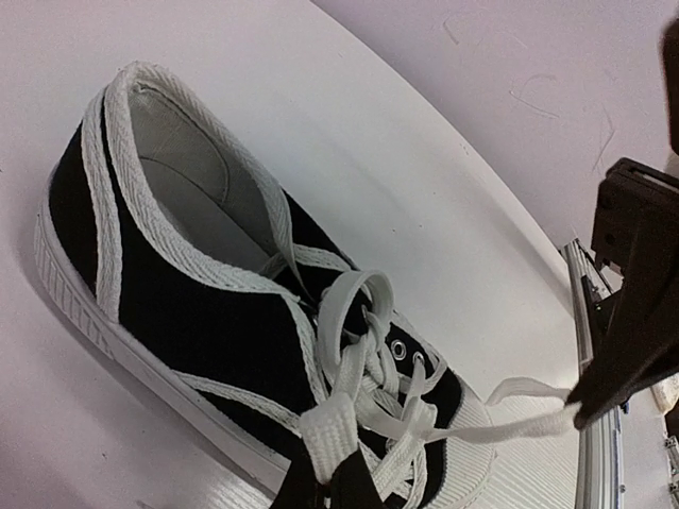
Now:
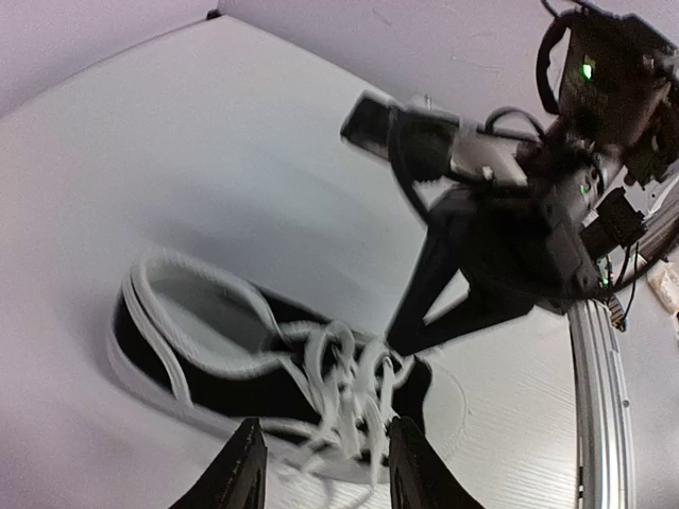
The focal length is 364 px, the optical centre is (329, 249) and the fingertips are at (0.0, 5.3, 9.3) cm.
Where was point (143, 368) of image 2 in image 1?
[66, 243]
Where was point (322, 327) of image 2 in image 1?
[353, 276]
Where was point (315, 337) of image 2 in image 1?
[347, 276]
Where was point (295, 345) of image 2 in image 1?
[311, 286]
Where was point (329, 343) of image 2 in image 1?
[360, 299]
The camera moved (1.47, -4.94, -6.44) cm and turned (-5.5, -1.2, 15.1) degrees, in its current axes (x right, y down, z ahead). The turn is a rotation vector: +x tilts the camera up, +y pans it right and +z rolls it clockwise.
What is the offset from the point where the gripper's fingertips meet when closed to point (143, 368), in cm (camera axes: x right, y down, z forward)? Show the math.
In image 1: (66, 243)
Lens distortion: too large to triangulate
Estimated depth ~ 16.0 cm
Right of the camera ~ -9.3 cm
Down from the camera ~ 6.0 cm
From the fingertips = (right, down, depth) - fingertips = (-9.3, 6.0, 16.0) - (0.0, 5.3, 9.3) = (-9.3, 0.7, 6.7) cm
Between the fingers? no
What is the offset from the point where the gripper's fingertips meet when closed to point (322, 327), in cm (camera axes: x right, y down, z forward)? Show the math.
In image 1: (353, 276)
Lens distortion: small
With the camera's turn undone = (353, 276) rotated by (5.5, 1.2, -15.1) degrees = (362, 233)
Parallax in y = 233 - 327 = -94 px
Pixels from centre = 233 - 249 = -16 px
Depth = (focal length * move down - pixels from centre * move ahead) / parallax = (364 * (-4.94) - (-16) * (-6.44)) / (-94) = (-1798.16 - 103.04) / (-94) = -1901.2 / (-94) = 20.2 cm
Right of the camera = (x - centre x) * depth / focal length = (322 - 329) * 20.2 / 364 = -0.4 cm
Down from the camera = (y - centre y) * depth / focal length = (327 - 249) * 20.2 / 364 = 4.3 cm
From the fingertips = (right, down, depth) - fingertips = (-0.4, 4.3, 20.2) - (0.0, 5.3, 9.3) = (-0.4, -1.0, 10.9) cm
Between the fingers? no
